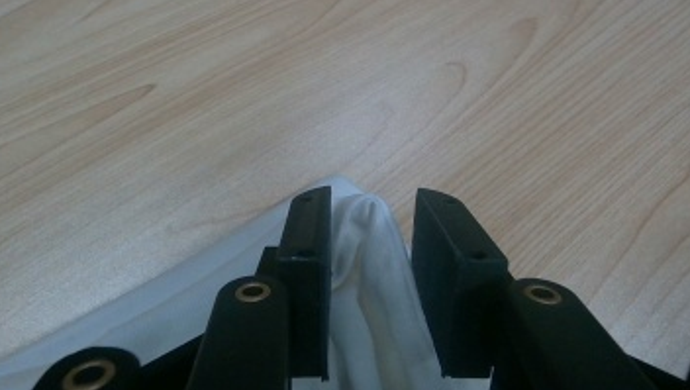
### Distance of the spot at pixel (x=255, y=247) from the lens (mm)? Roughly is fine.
142 millimetres

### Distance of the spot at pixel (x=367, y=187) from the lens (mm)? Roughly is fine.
159 millimetres

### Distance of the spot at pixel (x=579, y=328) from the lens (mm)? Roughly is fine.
62 millimetres

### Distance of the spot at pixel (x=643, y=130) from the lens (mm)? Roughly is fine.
187 millimetres

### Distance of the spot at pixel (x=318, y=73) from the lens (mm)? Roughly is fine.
177 millimetres

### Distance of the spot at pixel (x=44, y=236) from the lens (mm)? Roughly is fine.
137 millimetres

